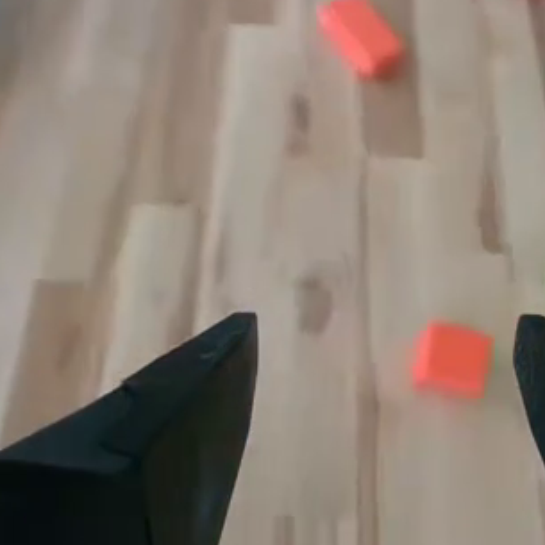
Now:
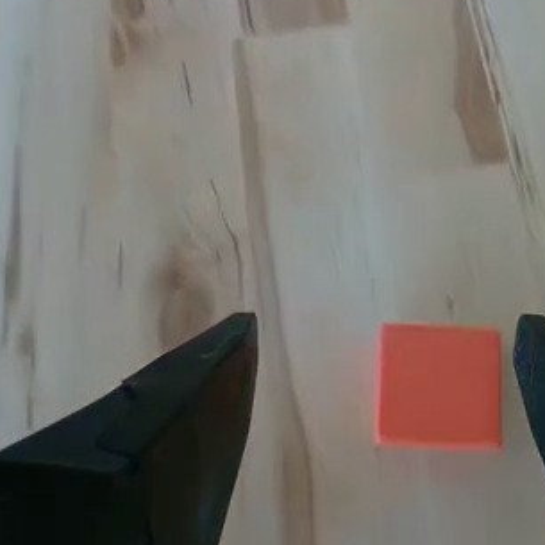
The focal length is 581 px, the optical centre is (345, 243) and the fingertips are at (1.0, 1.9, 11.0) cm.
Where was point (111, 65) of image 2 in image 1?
[287, 157]
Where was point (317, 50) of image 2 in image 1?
[404, 172]
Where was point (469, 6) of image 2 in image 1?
[492, 166]
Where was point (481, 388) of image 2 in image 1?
[482, 357]
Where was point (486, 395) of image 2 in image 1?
[484, 361]
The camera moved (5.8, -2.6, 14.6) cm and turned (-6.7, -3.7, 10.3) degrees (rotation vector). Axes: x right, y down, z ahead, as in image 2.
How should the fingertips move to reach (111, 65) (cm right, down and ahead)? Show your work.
In image 1: (287, 157)
Lens distortion: small
Corrected for the turn = (287, 157) rotated by (6.7, 3.7, -10.3) degrees = (303, 96)
Disparity in x = 303 - 111 = 192 px
Pixels from centre = 303 - 345 = -42 px
Depth = (focal length * move right - pixels from centre * move ahead) / disparity = (581 * 5.8 - (-42) * 14.6) / 192 = (3369.8 - (-613.2)) / 192 = 3983 / 192 = 20.7 cm
Right of the camera = (x - centre x) * depth / focal length = (111 - 345) * 20.7 / 581 = -8.3 cm
Down from the camera = (y - centre y) * depth / focal length = (65 - 243) * 20.7 / 581 = -6.3 cm
From the fingertips = (right, down, depth) - fingertips = (-8.3, -6.3, 20.7) - (1.0, 1.9, 11.0) = (-9.3, -8.2, 9.7) cm
If I closed now, would that point be between the fingertips? no
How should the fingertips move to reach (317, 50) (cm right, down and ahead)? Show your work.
In image 1: (404, 172)
Lens distortion: small
Corrected for the turn = (404, 172) rotated by (6.7, 3.7, -10.3) degrees = (423, 88)
Disparity in x = 423 - 317 = 106 px
Pixels from centre = 423 - 345 = 78 px
Depth = (focal length * move right - pixels from centre * move ahead) / disparity = (581 * 5.8 - 78 * 14.6) / 106 = (3369.8 - 1138.8) / 106 = 2231 / 106 = 21.0 cm
Right of the camera = (x - centre x) * depth / focal length = (317 - 345) * 21.0 / 581 = -1.0 cm
Down from the camera = (y - centre y) * depth / focal length = (50 - 243) * 21.0 / 581 = -7.0 cm
From the fingertips = (right, down, depth) - fingertips = (-1.0, -7.0, 21.0) - (1.0, 1.9, 11.0) = (-2.0, -8.9, 10.0) cm
If I closed now, would that point be between the fingertips? no
